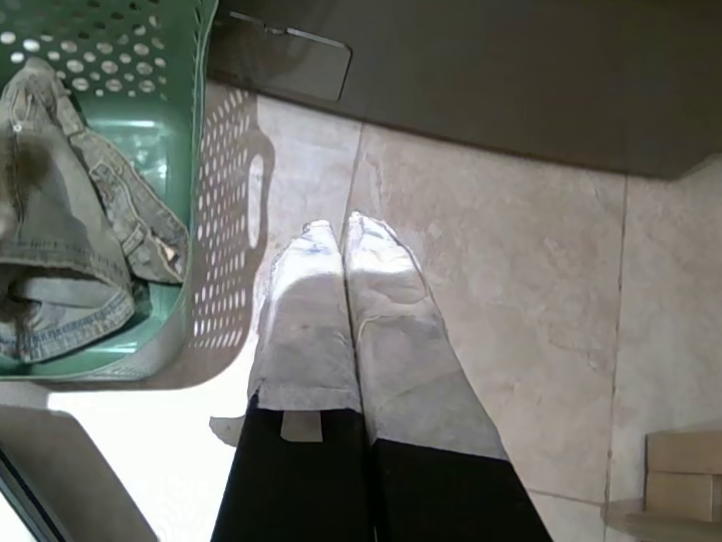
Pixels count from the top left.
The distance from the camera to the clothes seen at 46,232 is 541 mm.
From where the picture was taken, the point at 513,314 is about 745 mm away.
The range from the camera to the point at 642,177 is 802 mm.
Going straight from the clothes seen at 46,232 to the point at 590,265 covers 590 mm.
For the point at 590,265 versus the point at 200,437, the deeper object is the point at 590,265.
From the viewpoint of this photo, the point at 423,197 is 761 mm away.
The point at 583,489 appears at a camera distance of 716 mm.
